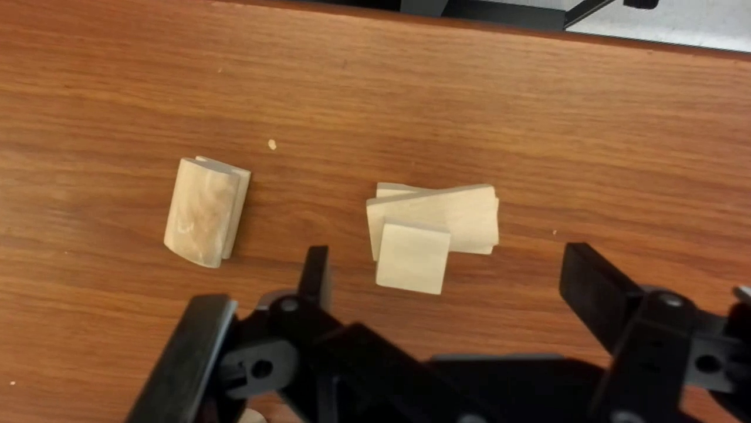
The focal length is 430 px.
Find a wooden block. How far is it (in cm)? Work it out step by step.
Pixel: (413, 257)
Opposite edges: (380, 251), (446, 262)
Apparent size = sqrt((446 - 380)^2 + (262 - 251)^2) = 67 px
Real size: about 3.4 cm
Depth = focal length * real size / apparent size = 430 * 3.4 / 67 = 21.8 cm
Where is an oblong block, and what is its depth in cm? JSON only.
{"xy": [467, 218], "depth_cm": 22.1}
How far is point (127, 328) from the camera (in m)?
0.265
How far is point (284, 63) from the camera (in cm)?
25.1
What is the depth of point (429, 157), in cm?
25.8
